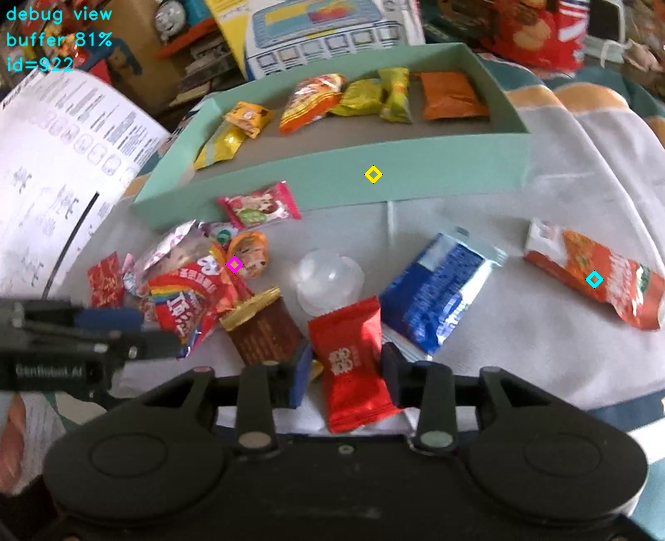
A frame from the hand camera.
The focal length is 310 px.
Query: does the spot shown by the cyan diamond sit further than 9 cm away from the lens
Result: yes
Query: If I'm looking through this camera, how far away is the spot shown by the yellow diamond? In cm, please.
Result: 23.0
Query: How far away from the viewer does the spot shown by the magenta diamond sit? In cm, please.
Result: 24.2
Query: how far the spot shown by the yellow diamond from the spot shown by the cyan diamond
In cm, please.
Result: 18.1
